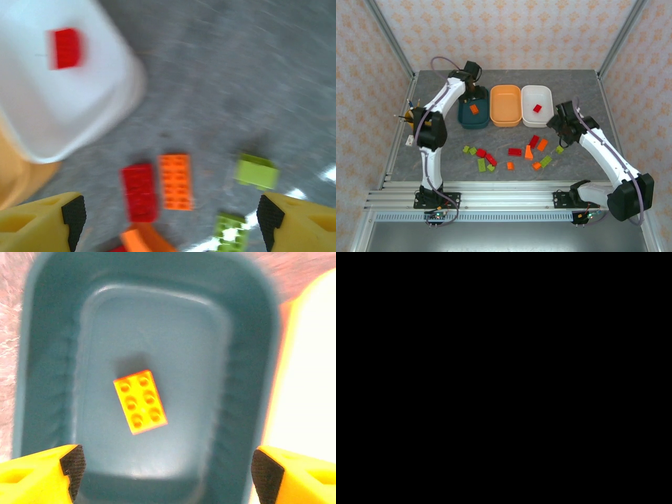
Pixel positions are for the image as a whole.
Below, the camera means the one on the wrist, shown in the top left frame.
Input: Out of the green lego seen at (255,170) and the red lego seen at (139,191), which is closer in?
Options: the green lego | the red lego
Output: the green lego
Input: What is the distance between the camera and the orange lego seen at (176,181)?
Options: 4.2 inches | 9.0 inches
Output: 9.0 inches
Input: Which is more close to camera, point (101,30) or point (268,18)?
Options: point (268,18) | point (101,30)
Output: point (268,18)
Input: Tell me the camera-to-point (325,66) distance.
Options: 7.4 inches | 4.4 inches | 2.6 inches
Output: 7.4 inches
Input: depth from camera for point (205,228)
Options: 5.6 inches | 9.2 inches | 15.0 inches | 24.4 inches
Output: 9.2 inches
